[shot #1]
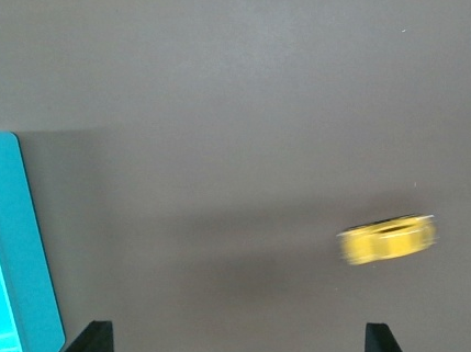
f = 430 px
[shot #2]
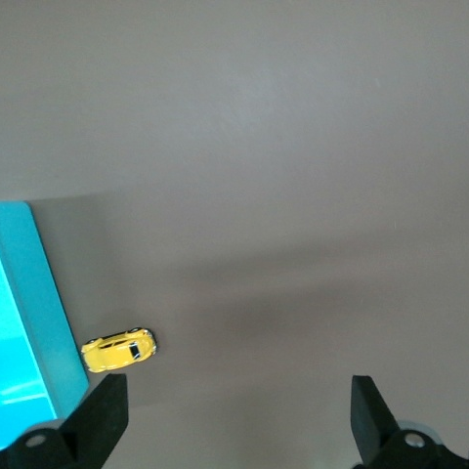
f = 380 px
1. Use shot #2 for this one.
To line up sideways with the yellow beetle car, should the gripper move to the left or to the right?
Left
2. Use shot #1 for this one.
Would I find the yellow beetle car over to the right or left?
Right
